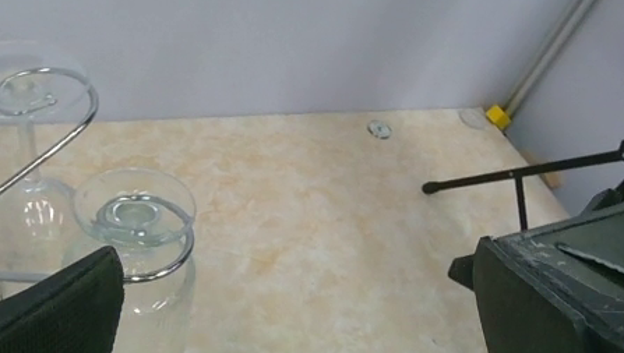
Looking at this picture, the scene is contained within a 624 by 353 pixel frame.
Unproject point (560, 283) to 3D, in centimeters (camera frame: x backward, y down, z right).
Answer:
(-11.3, 2.0, 4.7)

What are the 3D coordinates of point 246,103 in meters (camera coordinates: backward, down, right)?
(-0.876, -0.105, -0.095)

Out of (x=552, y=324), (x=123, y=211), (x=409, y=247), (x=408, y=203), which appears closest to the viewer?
(x=552, y=324)

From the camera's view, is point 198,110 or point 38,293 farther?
point 198,110

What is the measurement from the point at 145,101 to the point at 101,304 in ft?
2.296

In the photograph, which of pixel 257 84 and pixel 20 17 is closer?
pixel 20 17

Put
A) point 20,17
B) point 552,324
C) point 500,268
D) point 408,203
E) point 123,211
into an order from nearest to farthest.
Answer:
point 552,324
point 500,268
point 123,211
point 20,17
point 408,203

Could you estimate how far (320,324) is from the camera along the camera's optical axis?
68.0 cm

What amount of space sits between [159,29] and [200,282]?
1.003ft

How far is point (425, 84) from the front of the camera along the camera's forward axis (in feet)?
3.316

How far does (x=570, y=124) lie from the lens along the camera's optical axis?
3.393ft

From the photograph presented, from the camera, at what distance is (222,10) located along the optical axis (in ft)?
2.431

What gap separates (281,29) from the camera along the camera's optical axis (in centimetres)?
80.1

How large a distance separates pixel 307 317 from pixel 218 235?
0.475 feet

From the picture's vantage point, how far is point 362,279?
74.3 cm

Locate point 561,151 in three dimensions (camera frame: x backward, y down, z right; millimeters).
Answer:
(-1052, -44, 435)

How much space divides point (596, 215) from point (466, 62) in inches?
29.62

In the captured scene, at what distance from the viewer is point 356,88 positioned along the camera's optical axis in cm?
95.0

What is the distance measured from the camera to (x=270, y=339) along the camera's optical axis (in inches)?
25.44

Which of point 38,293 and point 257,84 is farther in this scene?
point 257,84

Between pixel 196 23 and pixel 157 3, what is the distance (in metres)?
0.057

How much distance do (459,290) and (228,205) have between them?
31.8 centimetres

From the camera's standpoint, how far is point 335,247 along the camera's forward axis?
0.766 m
